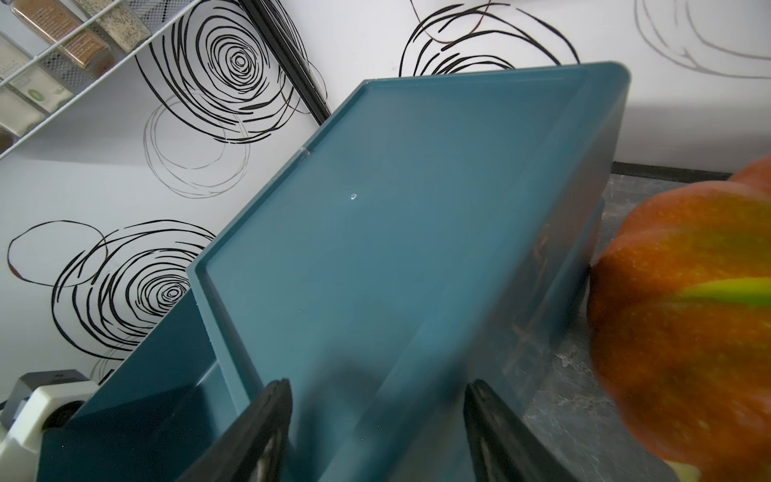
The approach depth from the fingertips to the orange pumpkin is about 51 millimeters.
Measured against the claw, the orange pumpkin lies right.
